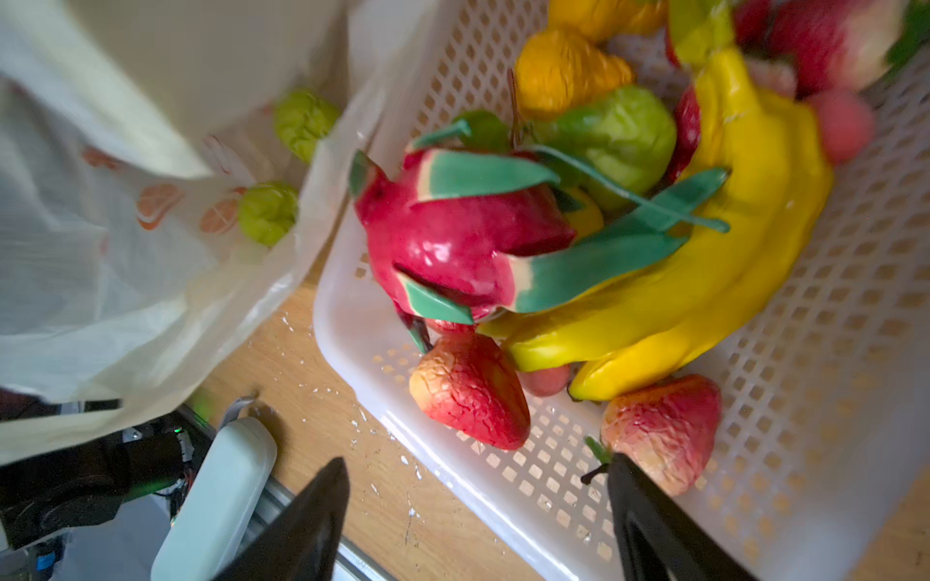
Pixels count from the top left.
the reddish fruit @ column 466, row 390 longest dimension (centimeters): 6.4
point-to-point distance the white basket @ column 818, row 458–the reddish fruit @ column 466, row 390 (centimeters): 13.7
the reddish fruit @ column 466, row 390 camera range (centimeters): 15.9
